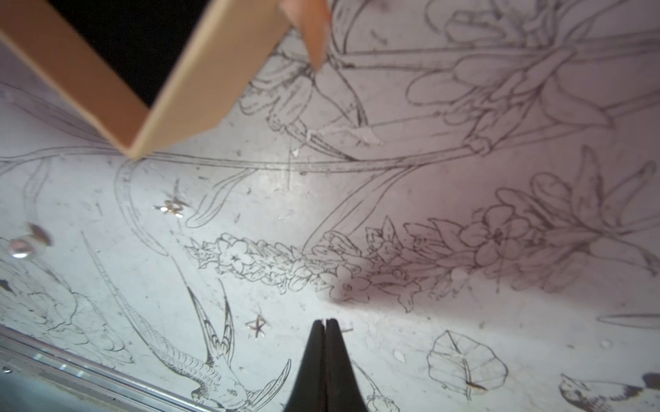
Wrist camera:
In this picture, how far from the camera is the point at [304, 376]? 67 millimetres.
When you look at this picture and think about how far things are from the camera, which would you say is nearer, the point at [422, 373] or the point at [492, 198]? The point at [492, 198].
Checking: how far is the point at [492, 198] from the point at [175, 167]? 112 millimetres.
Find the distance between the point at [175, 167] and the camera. 91 millimetres.
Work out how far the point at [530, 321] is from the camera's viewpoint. 88 millimetres.
